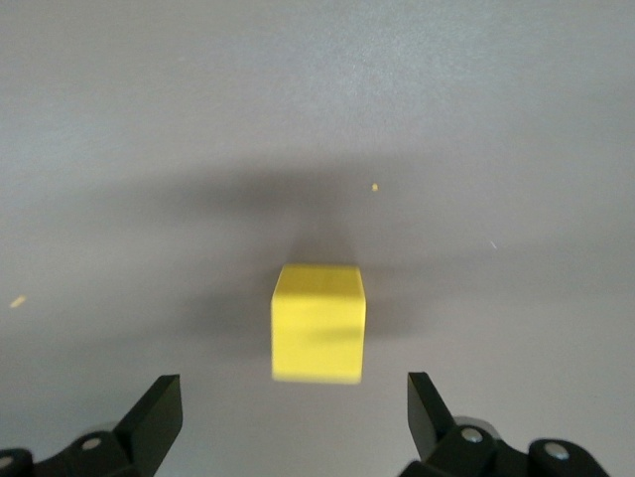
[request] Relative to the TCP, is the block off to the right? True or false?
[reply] true
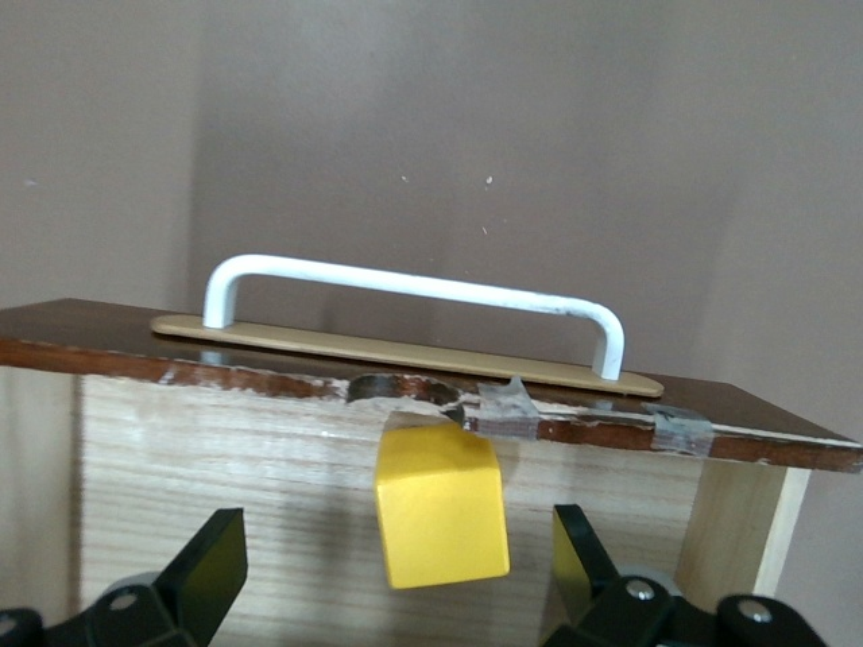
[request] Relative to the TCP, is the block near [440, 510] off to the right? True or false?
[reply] true
